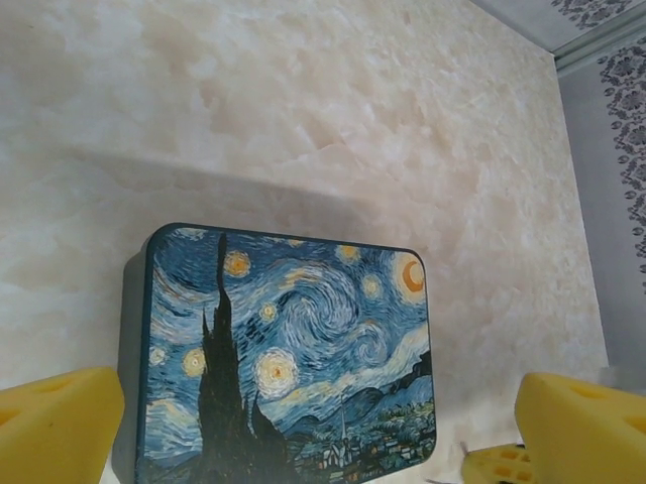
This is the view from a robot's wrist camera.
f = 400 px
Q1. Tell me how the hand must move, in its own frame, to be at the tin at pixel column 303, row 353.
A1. 8 mm left / 64 mm down / 86 mm forward

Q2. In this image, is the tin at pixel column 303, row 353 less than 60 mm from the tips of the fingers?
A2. no

